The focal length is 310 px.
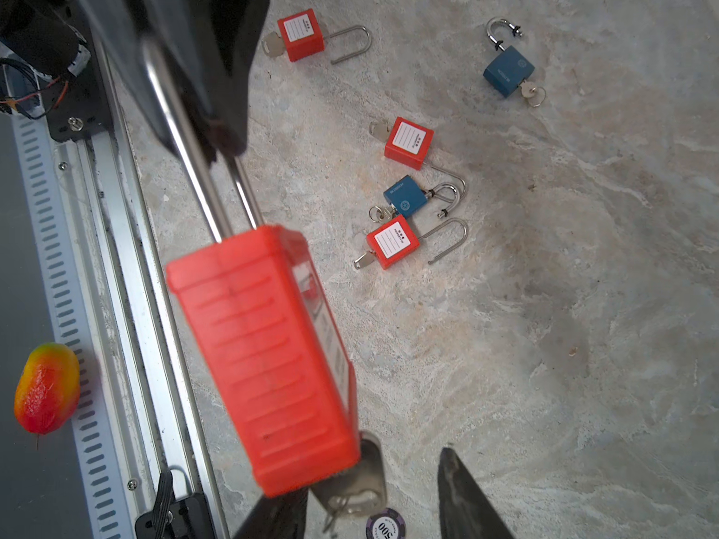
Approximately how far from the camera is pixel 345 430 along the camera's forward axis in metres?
0.059

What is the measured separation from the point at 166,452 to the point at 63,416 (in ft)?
0.336

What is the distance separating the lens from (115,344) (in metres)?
0.352

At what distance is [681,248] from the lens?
1.124 ft

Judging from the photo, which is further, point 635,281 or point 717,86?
point 717,86

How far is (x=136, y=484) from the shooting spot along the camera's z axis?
1.043 feet

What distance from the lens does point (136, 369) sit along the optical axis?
1.139 feet

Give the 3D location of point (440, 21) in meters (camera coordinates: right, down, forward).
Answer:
(0.101, -0.289, 0.410)

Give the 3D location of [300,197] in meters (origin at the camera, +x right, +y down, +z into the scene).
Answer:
(-0.070, -0.078, 0.377)

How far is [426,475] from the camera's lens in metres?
0.313

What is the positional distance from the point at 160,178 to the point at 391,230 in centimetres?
28.6

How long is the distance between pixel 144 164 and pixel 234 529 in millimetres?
405

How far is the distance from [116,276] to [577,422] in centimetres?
53.2

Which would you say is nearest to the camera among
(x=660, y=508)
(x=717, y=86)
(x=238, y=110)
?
(x=238, y=110)

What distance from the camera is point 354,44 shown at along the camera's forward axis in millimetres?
410

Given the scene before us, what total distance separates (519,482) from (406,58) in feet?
1.548

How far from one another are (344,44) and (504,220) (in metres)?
0.285

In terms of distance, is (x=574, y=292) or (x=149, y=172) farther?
(x=149, y=172)

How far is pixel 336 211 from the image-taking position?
0.372 metres

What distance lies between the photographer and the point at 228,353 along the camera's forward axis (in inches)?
2.21

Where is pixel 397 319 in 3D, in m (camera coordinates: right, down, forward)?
(0.042, 0.053, 0.344)

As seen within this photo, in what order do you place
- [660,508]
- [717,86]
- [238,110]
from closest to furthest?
1. [238,110]
2. [660,508]
3. [717,86]
